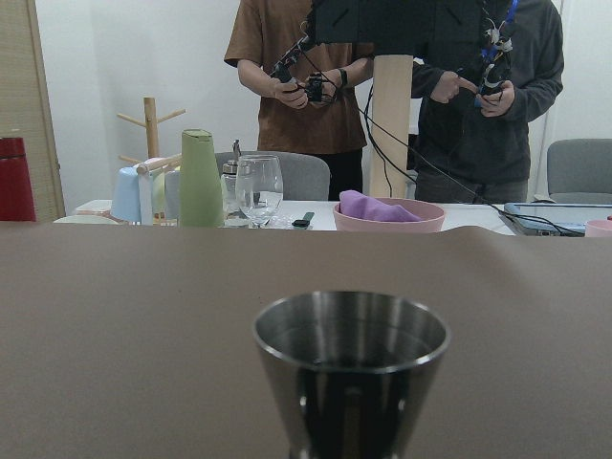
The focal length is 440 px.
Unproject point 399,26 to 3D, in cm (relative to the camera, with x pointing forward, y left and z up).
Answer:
(109.5, -22.8, 50.7)

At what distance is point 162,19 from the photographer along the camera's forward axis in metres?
2.348

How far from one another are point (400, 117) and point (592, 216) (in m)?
0.506

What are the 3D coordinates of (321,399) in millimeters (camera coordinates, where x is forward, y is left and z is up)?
(142, -5, -53)

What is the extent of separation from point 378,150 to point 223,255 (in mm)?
754

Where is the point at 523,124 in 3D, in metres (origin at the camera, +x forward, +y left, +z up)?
(1.454, -0.710, 0.351)

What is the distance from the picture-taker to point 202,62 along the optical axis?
7.902ft

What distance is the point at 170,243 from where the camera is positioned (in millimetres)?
566

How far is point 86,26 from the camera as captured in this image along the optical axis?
236.5 centimetres

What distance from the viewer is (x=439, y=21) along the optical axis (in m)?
1.081

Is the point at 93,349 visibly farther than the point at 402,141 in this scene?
No

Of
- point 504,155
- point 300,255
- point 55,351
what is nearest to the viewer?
point 55,351

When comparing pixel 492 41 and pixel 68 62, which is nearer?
pixel 492 41

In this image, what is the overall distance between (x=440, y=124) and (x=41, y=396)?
1.437 metres

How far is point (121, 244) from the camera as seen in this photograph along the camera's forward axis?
56.2 centimetres

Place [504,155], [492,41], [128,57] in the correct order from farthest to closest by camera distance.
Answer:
[128,57] → [504,155] → [492,41]

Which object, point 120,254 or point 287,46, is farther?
point 287,46

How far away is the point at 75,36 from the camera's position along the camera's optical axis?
2.381 m

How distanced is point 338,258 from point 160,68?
2.279 m

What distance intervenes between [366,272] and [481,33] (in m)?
0.890

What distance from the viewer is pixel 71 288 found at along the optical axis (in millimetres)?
430

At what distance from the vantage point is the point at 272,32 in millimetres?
1518

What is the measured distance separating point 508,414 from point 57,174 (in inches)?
75.67
